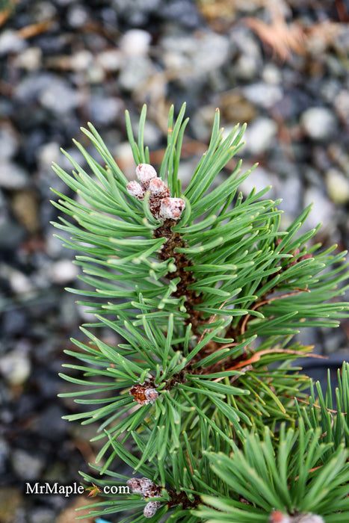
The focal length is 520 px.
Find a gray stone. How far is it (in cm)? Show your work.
Location: (195, 52)
Opposite edges: (164, 53), (229, 52)
Span in the image = √((229 − 164)² + (53 − 52)²) = 65 px
Real span ≈ 2.8 cm
Distance = focal length × real span ÷ span in the image = 520 × 2.8 ÷ 65 = 22.4 cm
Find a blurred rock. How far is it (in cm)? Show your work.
Location: (318, 208)
Opposite edges: (310, 187), (327, 228)
Span in the image = √((327 − 310)² + (228 − 187)²) = 44 px
Real span ≈ 1.9 cm
Distance = focal length × real span ÷ span in the image = 520 × 1.9 ÷ 44 = 22.5 cm
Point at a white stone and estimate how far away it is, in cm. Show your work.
Location: (263, 94)
Opposite edges: (242, 91), (282, 96)
Span in the image = √((282 − 242)² + (96 − 91)²) = 40 px
Real span ≈ 1.7 cm
Distance = focal length × real span ÷ span in the image = 520 × 1.7 ÷ 40 = 22.1 cm
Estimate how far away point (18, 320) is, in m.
0.205
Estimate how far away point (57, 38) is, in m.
0.217
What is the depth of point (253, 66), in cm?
22.2
